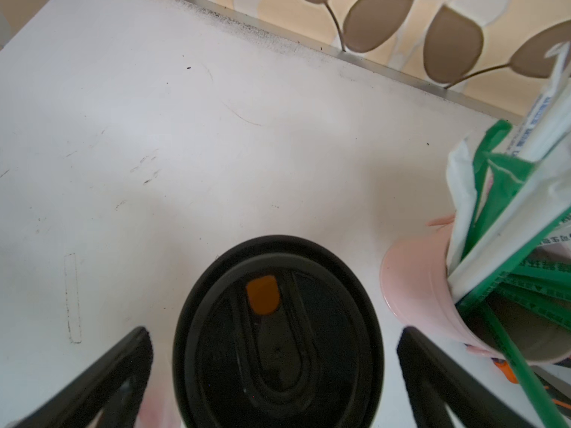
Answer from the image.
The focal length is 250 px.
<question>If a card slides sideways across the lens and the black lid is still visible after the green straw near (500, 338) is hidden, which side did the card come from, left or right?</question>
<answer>right</answer>
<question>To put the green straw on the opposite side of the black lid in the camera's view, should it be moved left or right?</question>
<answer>left</answer>
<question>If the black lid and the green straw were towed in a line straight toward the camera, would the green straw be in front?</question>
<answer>no</answer>
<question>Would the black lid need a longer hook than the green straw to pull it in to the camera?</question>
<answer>no</answer>
